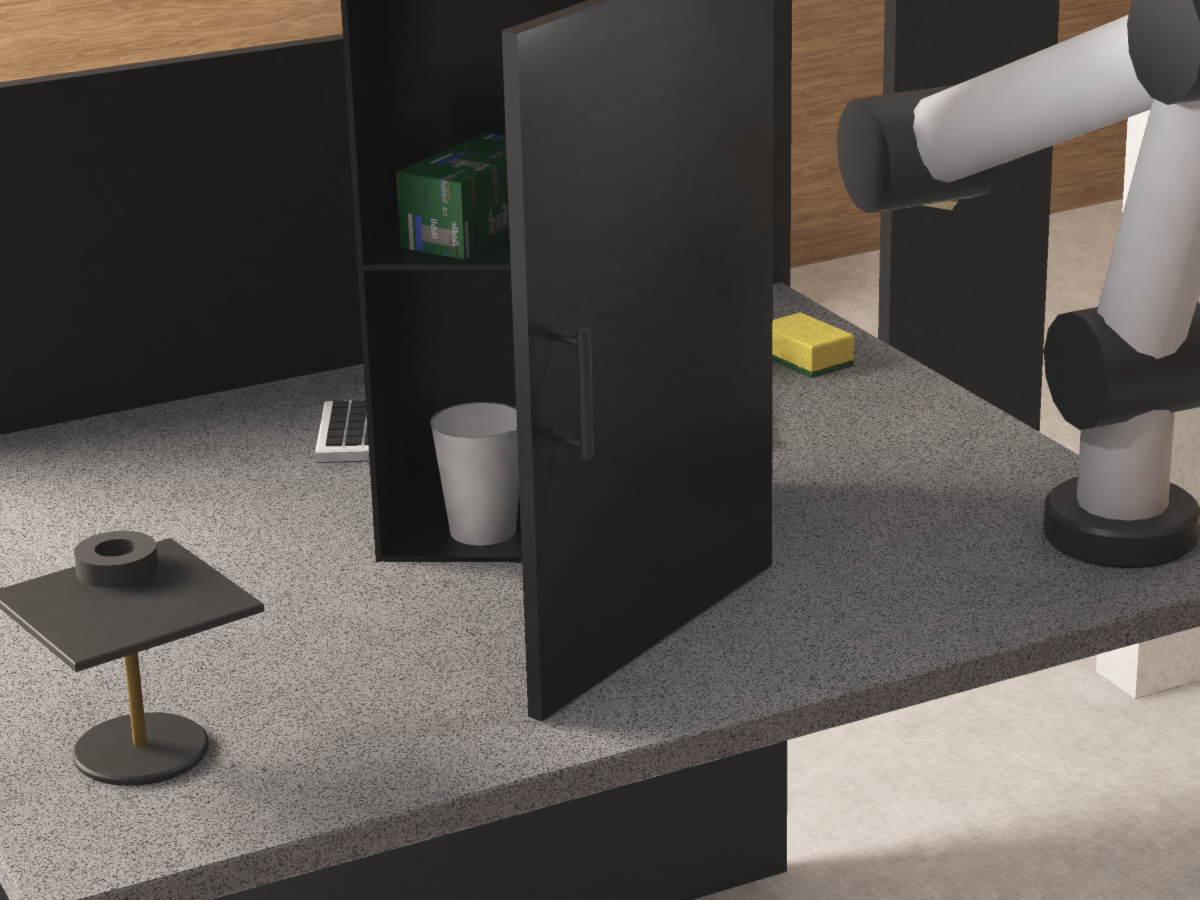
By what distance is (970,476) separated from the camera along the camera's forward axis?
2521 mm

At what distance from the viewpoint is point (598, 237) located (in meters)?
2.014

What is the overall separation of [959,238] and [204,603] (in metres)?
2.165

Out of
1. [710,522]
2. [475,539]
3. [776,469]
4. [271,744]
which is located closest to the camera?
[271,744]

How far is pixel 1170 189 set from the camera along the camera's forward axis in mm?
2165

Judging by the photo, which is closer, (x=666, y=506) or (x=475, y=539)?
(x=666, y=506)

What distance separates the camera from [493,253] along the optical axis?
228.6cm

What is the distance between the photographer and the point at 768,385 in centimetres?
227.3

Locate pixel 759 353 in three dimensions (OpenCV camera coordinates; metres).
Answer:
(0.136, -0.082, 2.249)

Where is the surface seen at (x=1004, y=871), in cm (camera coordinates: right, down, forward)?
(51.2, 53.4, 334.5)

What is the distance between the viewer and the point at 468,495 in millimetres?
2368

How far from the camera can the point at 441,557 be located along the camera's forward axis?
237.3 centimetres

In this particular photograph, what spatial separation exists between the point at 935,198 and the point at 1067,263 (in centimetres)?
312.2

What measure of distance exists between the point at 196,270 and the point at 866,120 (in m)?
0.737

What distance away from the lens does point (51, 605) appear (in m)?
2.006

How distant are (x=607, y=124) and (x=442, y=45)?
16.40 inches
